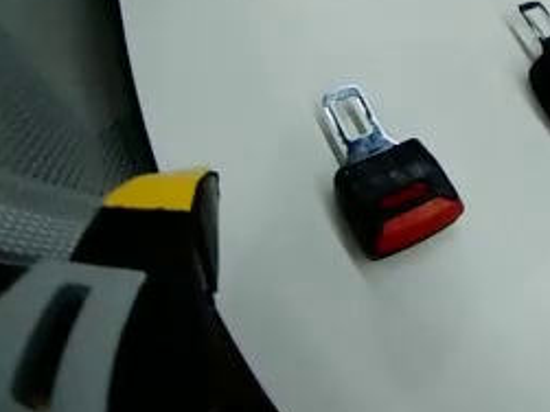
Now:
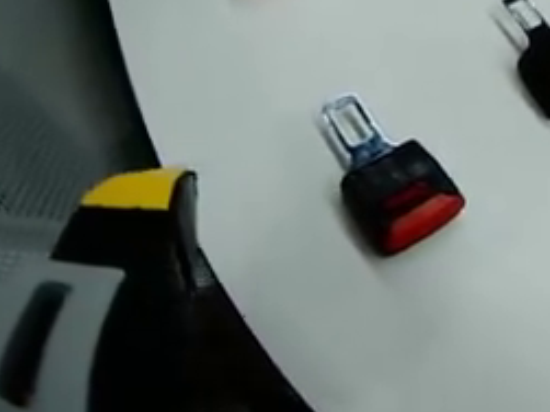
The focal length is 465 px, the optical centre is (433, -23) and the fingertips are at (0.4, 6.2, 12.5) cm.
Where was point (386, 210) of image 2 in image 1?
[380, 210]
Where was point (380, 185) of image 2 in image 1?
[376, 183]
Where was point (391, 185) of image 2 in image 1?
[387, 184]
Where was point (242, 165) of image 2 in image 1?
[237, 155]
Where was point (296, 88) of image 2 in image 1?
[298, 76]
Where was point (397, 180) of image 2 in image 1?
[395, 180]
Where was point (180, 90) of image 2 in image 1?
[181, 72]
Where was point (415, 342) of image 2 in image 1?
[400, 352]
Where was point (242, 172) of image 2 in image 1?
[237, 162]
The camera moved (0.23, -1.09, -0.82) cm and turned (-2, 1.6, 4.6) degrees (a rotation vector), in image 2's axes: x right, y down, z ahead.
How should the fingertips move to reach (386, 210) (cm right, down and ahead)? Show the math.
In image 1: (380, 210)
Lens distortion: too large to triangulate
Depth by eye ≈ 19.4 cm
Right of the camera ≈ -2.2 cm
Down from the camera ≈ 10.7 cm
Offset = (right, down, depth) - fingertips = (-2.2, 10.7, 19.4) - (0.4, 6.2, 12.5) = (-2.6, 4.5, 6.9) cm
Between the fingers? no
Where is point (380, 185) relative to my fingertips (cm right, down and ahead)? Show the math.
In image 1: (376, 183)
Lens distortion: too large to triangulate
Depth by eye ≈ 20.3 cm
Right of the camera ≈ -2.5 cm
Down from the camera ≈ 9.8 cm
Offset = (right, down, depth) - fingertips = (-2.5, 9.8, 20.3) - (0.4, 6.2, 12.5) = (-2.9, 3.6, 7.8) cm
Between the fingers? no
